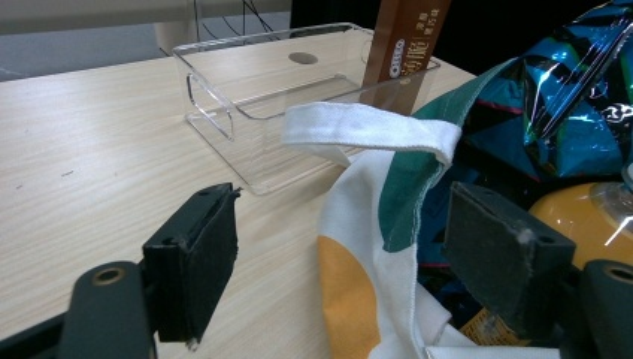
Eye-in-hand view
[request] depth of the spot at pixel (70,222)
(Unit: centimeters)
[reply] The camera is 24.5 centimeters from the spot at pixel (70,222).
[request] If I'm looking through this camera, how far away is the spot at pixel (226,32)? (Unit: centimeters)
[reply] Approximately 192.3 centimeters.
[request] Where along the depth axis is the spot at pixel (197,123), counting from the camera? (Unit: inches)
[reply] Somewhere near 14.1 inches.
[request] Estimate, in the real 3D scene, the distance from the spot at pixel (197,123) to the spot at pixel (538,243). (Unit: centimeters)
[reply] About 34.9 centimeters.
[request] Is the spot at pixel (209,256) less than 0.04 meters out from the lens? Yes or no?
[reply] No
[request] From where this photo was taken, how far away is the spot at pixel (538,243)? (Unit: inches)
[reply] Its depth is about 2.6 inches.
